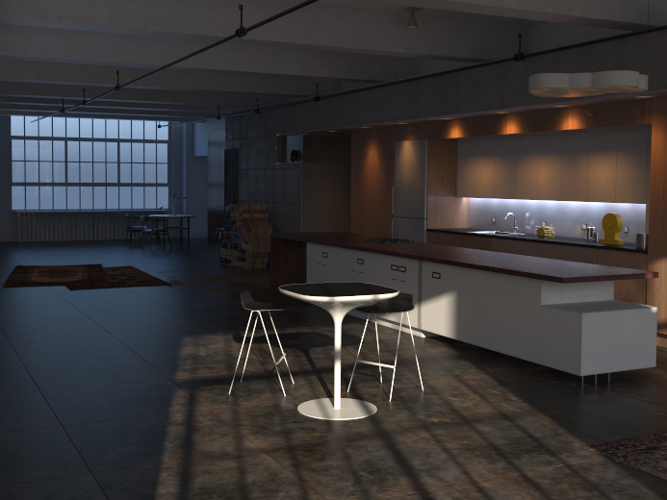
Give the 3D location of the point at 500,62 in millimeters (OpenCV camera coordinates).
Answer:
(2132, -2386, 10826)

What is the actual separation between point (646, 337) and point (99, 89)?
13289 mm

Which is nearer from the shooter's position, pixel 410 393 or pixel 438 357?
pixel 410 393

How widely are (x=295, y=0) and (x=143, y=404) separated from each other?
5.60 m

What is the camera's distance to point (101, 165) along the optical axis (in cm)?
2522

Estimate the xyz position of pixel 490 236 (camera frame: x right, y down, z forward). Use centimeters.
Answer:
(219, -20, 1193)

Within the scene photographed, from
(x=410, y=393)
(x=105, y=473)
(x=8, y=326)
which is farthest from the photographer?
(x=8, y=326)

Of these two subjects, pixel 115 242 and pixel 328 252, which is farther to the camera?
pixel 115 242

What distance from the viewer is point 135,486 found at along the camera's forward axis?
16.4 ft

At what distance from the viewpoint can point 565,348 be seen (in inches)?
299

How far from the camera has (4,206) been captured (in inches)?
945

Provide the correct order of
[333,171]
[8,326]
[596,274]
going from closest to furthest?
[596,274]
[8,326]
[333,171]

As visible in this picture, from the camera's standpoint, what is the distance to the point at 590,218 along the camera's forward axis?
444 inches

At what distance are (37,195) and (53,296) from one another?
12.6 m

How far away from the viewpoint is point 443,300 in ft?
30.5

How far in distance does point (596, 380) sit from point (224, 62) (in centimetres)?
783

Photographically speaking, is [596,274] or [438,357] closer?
[596,274]

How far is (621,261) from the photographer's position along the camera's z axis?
9780 mm

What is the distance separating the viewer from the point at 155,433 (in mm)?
6018

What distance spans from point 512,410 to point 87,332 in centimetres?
536

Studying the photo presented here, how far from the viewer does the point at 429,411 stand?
6662 millimetres

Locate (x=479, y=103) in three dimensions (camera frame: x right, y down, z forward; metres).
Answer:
(1.93, -1.94, 11.26)

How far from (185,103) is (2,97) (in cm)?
401
